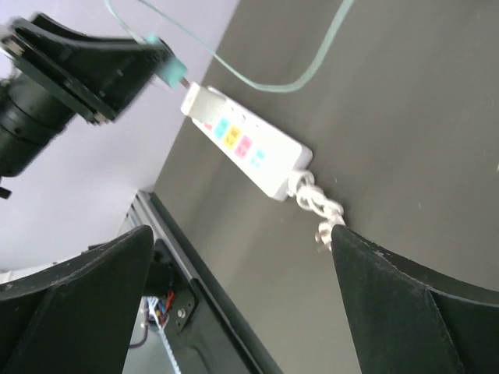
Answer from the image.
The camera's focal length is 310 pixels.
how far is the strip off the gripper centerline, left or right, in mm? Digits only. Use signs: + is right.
5

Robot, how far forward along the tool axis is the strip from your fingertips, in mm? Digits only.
247

